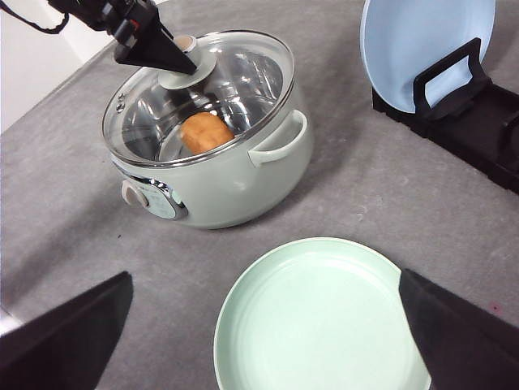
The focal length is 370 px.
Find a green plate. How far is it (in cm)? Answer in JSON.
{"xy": [320, 321], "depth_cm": 36.4}
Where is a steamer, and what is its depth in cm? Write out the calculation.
Position in the image: (220, 191)
Opposite edges: (111, 157), (301, 105)
Apparent size = sqrt((301 - 111)^2 + (157 - 105)^2) = 197 px
Actual size: about 22.0 cm
Depth = focal length * actual size / apparent size = 370 * 22.0 / 197 = 41.3 cm
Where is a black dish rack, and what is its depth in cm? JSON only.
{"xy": [470, 134], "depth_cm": 45.4}
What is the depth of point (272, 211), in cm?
47.3
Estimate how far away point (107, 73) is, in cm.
83.6
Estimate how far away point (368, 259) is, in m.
0.38
